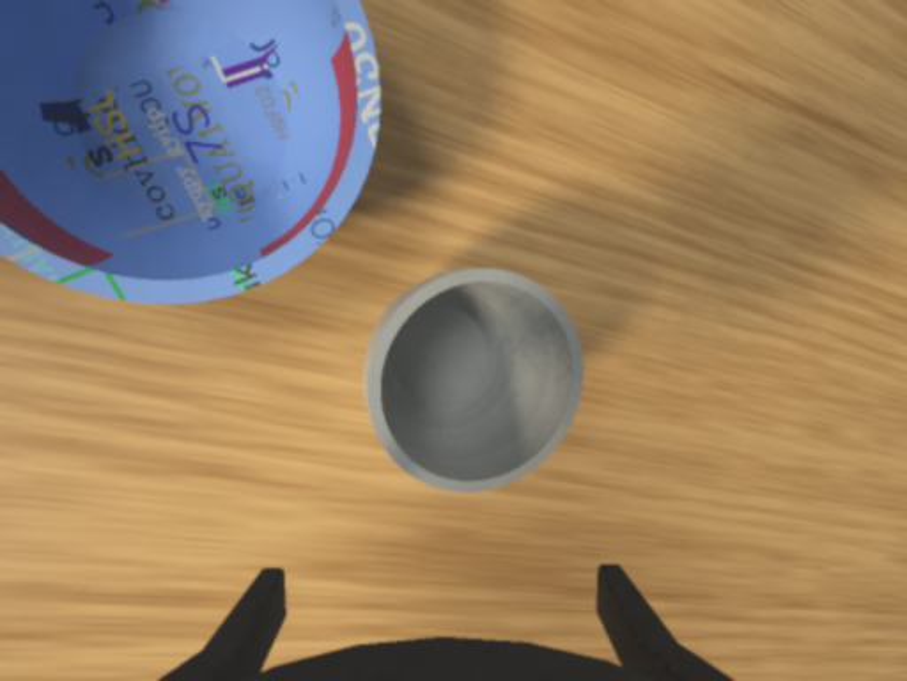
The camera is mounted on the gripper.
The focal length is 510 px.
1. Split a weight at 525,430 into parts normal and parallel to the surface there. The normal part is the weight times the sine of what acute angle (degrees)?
About 6 deg
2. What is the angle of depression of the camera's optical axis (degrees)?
About 71 deg
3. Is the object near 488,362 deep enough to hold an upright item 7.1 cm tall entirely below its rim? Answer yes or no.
No
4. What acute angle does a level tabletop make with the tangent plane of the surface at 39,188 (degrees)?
About 62 deg
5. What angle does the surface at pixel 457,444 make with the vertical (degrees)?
About 13 deg
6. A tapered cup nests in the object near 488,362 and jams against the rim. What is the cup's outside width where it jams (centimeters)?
About 5.3 cm
